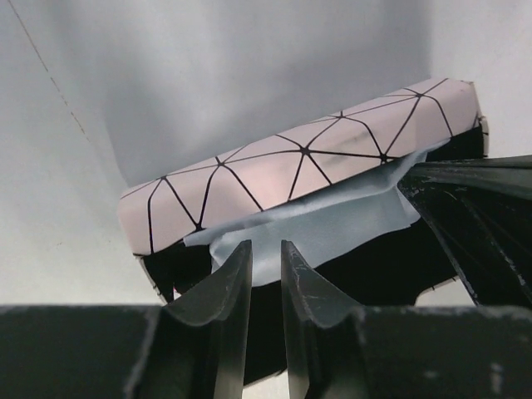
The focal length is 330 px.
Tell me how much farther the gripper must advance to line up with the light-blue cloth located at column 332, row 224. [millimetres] Still 18 mm.
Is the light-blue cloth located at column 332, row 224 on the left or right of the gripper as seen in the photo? From what I can see, right.
